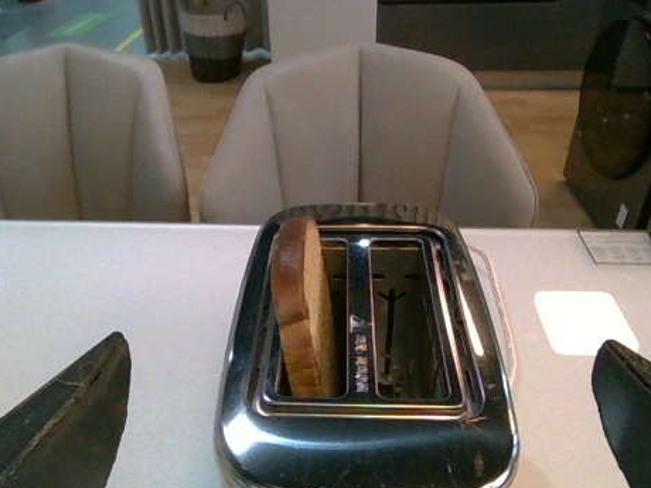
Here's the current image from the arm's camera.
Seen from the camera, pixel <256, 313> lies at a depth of 35 centimetres.
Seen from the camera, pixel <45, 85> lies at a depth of 95 centimetres.
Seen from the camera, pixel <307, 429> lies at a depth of 28 centimetres.
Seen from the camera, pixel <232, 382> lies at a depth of 31 centimetres.
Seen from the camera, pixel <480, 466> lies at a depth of 26 centimetres.
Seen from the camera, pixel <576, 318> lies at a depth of 63 centimetres.
